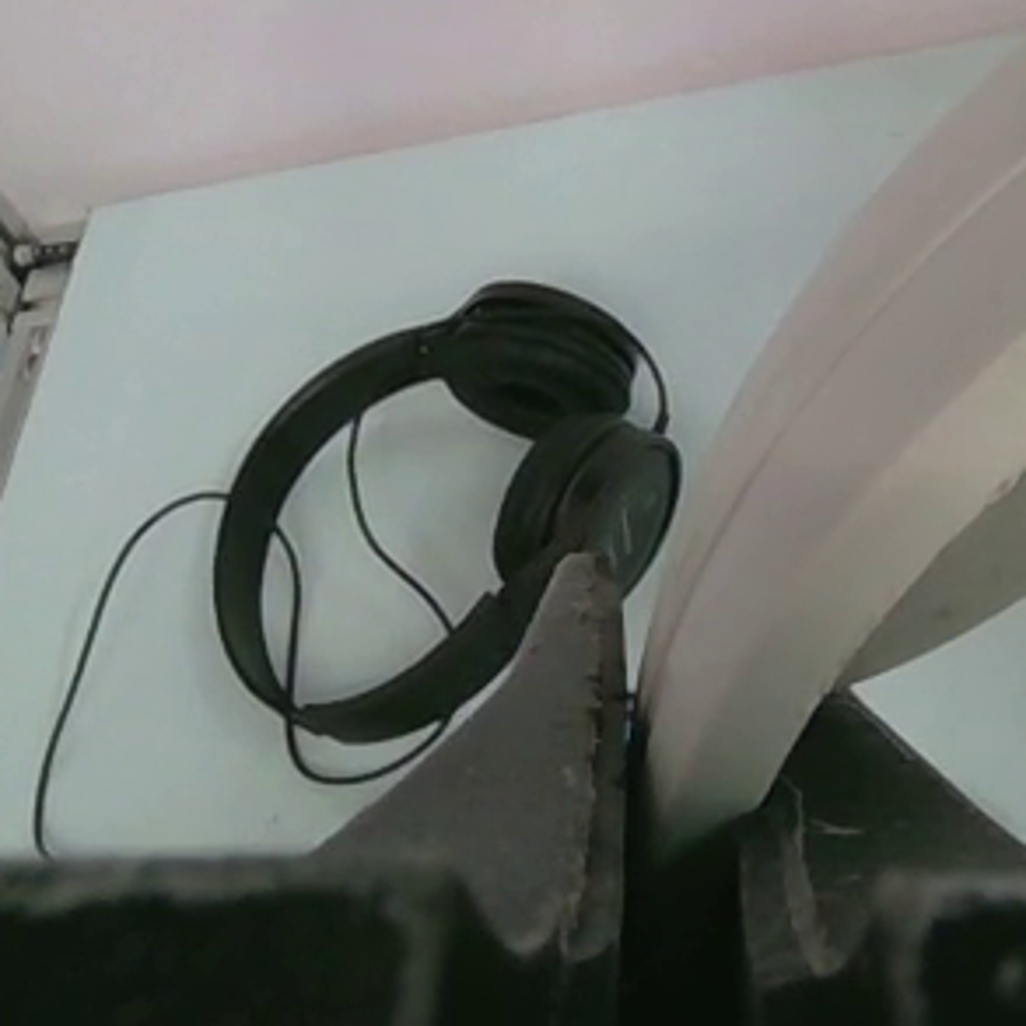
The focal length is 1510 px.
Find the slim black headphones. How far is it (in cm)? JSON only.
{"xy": [534, 355], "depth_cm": 52.7}
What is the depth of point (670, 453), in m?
0.512
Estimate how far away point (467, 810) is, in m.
0.085
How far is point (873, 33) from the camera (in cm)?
68.1
